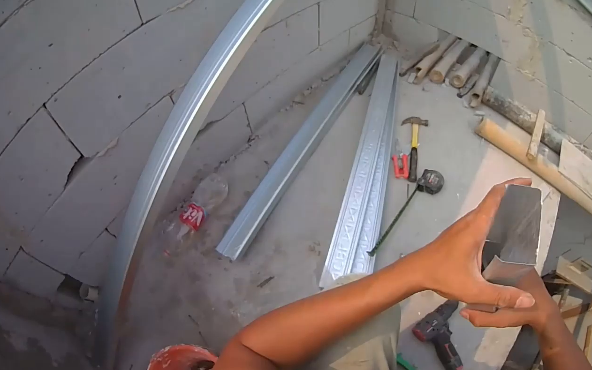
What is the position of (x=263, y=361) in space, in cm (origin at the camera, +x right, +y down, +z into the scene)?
(-4.3, 20.0, 28.1)

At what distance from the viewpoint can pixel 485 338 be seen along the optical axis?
0.602m

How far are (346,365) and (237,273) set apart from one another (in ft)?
1.828

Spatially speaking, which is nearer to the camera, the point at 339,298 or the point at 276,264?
the point at 339,298

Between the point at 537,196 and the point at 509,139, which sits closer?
the point at 537,196

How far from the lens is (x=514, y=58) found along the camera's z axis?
0.887 metres

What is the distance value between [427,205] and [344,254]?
1.001 ft

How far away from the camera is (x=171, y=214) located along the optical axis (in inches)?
36.13

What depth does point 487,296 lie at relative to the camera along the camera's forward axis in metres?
0.191

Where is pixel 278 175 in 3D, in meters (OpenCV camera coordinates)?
(-0.053, -0.028, 0.891)

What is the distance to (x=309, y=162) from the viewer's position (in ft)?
3.243

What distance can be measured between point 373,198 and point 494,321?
2.043ft

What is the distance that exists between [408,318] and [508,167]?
63.1 centimetres

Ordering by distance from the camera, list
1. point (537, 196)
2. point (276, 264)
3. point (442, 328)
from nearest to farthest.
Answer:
point (537, 196) → point (442, 328) → point (276, 264)

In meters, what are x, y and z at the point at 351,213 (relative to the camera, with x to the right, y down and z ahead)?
(0.159, 0.083, 0.820)

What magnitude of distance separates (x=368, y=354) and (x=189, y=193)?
0.769 m

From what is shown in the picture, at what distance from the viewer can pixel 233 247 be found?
2.634 ft

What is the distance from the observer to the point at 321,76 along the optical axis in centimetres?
115.5

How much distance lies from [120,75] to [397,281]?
2.134ft

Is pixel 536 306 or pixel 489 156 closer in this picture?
pixel 536 306

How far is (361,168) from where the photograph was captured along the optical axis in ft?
2.924

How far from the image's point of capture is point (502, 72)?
0.974 m

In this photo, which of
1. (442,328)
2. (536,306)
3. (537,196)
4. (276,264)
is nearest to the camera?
(537,196)
